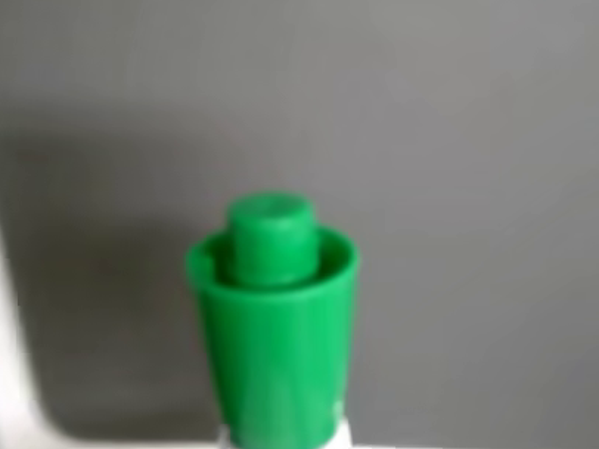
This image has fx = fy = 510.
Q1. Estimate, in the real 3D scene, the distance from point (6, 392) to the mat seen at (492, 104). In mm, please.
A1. 114 mm.

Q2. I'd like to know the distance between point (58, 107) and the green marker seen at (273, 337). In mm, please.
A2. 60 mm.

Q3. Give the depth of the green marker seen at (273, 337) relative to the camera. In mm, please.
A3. 54 mm.

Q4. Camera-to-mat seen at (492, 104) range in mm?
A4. 87 mm.

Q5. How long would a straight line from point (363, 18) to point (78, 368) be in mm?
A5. 89 mm.

